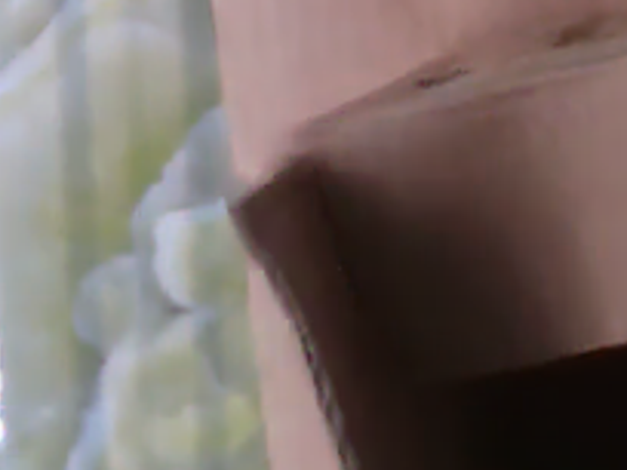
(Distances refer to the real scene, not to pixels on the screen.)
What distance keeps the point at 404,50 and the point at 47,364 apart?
0.537ft

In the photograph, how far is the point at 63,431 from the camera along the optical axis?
49.4 centimetres

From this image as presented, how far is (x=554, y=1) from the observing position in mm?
410

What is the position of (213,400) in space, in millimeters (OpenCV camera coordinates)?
(-32, 55, 478)

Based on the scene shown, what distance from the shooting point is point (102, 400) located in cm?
48.7

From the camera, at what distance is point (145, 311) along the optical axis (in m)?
0.48

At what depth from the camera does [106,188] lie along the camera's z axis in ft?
1.54

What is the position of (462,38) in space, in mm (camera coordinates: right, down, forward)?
(44, -60, 419)

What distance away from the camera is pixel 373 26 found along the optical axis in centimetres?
42.5

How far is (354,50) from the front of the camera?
428 mm

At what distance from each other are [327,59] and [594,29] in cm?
8.3

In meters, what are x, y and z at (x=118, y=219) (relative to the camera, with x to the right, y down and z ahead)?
(-0.062, -0.005, 0.471)

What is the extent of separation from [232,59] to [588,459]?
0.17m

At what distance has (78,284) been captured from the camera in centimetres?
47.9

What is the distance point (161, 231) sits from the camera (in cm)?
46.8

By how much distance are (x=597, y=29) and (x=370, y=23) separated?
0.07 meters
